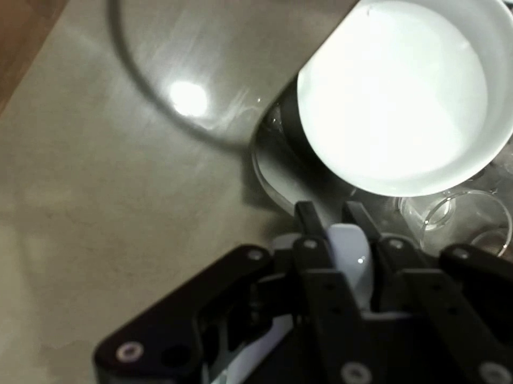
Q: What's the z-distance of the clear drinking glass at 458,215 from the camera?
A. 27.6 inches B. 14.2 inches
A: B
